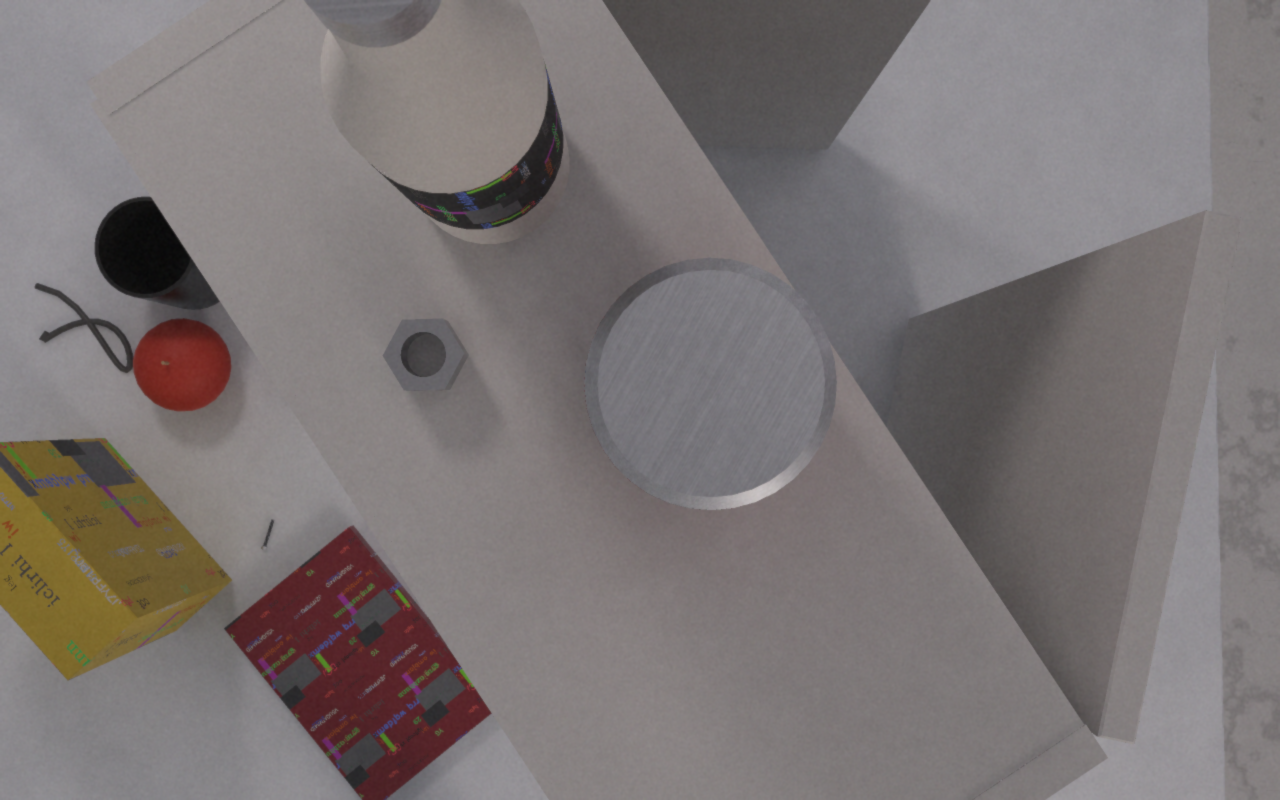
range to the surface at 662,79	86.5 centimetres
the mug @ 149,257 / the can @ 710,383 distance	79.5 centimetres
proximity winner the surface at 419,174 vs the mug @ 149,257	The surface at 419,174
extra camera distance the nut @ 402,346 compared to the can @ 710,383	9.7 centimetres
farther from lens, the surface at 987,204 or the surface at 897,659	The surface at 987,204
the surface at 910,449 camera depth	95.6 centimetres
